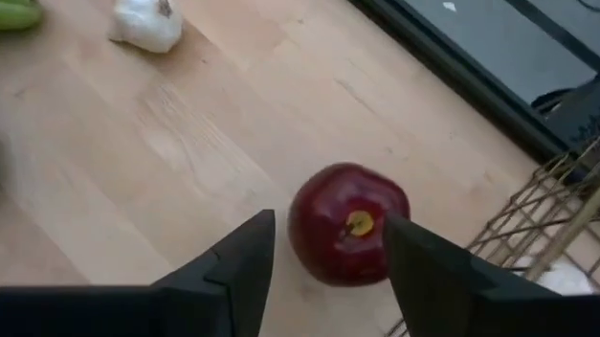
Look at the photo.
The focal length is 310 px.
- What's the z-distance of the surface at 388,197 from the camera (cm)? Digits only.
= 16.4
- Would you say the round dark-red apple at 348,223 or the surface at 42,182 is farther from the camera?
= surface at 42,182
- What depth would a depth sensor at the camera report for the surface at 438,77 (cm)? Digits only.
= 25.9
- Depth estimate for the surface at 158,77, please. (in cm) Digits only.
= 25.2
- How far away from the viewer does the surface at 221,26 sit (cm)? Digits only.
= 26.3
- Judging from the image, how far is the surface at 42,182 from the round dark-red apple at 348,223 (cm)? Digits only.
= 22.8
